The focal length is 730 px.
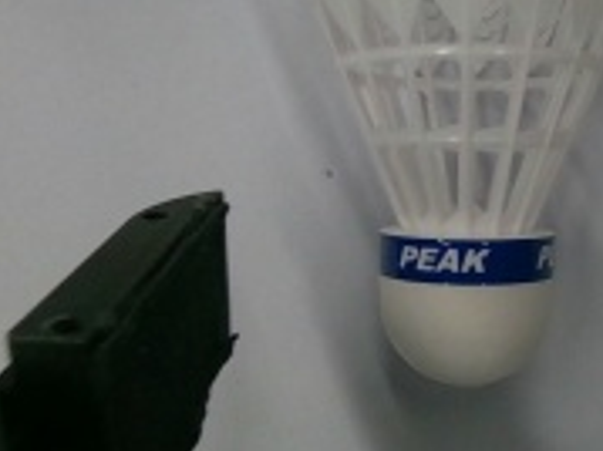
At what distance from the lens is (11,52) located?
0.518 ft

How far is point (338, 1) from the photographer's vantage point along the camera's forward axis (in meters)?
0.095

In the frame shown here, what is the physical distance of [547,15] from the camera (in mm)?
86

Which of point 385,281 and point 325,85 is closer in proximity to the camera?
point 385,281

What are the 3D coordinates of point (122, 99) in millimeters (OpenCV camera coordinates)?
(-34, -25, 148)

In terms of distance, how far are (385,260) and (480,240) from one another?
1.4cm

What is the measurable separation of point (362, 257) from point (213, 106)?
4.2 centimetres

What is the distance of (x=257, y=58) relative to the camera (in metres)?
0.141

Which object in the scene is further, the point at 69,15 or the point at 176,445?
the point at 69,15

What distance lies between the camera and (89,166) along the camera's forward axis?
0.482 ft

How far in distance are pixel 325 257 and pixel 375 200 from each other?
13 mm

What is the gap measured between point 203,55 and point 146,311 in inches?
3.28

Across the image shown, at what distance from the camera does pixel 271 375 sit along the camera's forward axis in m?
0.128

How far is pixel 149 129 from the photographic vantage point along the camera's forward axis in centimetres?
14.5

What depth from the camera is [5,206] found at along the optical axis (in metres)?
0.150

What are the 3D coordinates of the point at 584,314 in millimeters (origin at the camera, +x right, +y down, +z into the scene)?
(46, 15, 115)

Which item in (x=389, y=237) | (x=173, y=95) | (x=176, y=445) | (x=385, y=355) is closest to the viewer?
(x=176, y=445)
